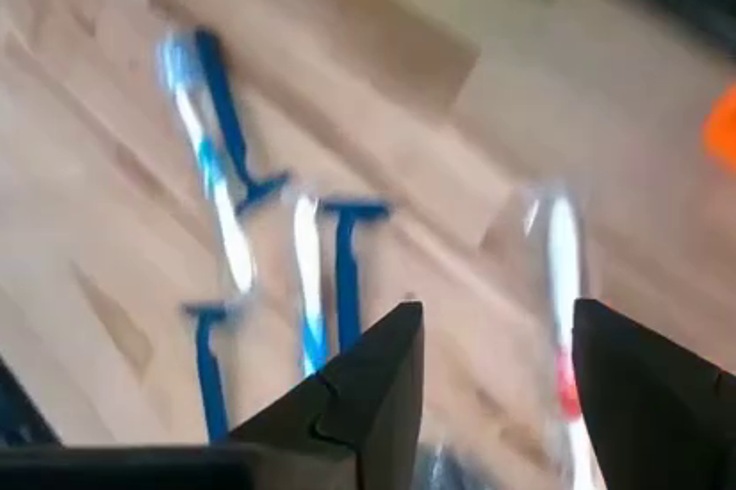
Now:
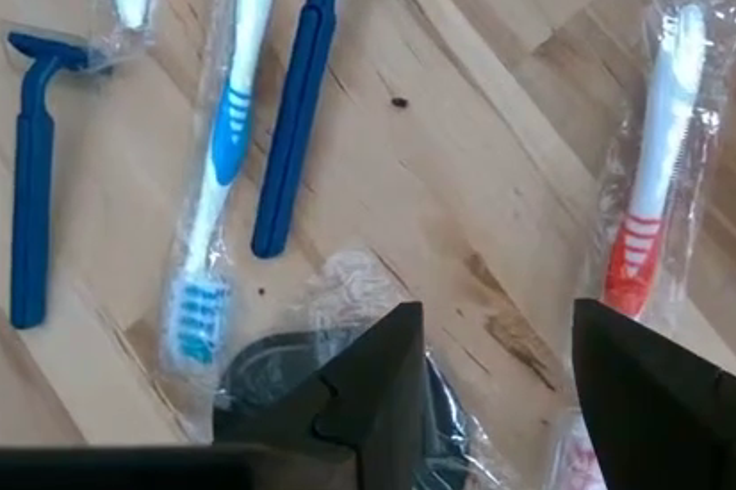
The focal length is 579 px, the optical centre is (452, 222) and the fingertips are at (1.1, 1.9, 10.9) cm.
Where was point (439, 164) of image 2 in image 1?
[443, 333]
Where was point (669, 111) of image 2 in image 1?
[564, 263]
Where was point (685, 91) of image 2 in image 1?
[567, 254]
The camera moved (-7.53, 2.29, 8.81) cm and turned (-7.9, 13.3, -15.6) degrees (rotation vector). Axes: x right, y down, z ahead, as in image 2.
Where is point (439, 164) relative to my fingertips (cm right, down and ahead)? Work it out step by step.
Same point in image 1: (443, 333)
Lens distortion: small
Without the rotation = (443, 333) rotated by (7.9, -13.3, 15.6) degrees = (289, 230)
Parallax in x = 289 - 439 = -150 px
Pixels from centre = 289 - 452 = -163 px
Depth = (focal length * move right - pixels from centre * move ahead) / parallax = (579 * (-7.53) - (-163) * 8.81) / (-150) = (-4359.87 - (-1436.03)) / (-150) = -2923.84 / (-150) = 19.5 cm
Right of the camera = (x - centre x) * depth / focal length = (439 - 452) * 19.5 / 579 = -0.4 cm
Down from the camera = (y - centre y) * depth / focal length = (164 - 222) * 19.5 / 579 = -2.0 cm
Offset = (right, down, depth) - fingertips = (-0.4, -2.0, 19.5) - (1.1, 1.9, 10.9) = (-1.5, -3.9, 8.6) cm
Is that point where the fingertips would close? no
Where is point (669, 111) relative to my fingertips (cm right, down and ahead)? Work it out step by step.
Same point in image 1: (564, 263)
Lens distortion: small
Without the rotation = (564, 263) rotated by (7.9, -13.3, 15.6) degrees = (425, 194)
Parallax in x = 425 - 669 = -244 px
Pixels from centre = 425 - 452 = -27 px
Depth = (focal length * move right - pixels from centre * move ahead) / parallax = (579 * (-7.53) - (-27) * 8.81) / (-244) = (-4359.87 - (-237.87)) / (-244) = -4122 / (-244) = 16.9 cm
Right of the camera = (x - centre x) * depth / focal length = (669 - 452) * 16.9 / 579 = 6.3 cm
Down from the camera = (y - centre y) * depth / focal length = (111 - 222) * 16.9 / 579 = -3.2 cm
Offset = (right, down, depth) - fingertips = (6.3, -3.2, 16.9) - (1.1, 1.9, 10.9) = (5.2, -5.1, 6.0) cm
Is that point where the fingertips would close? no
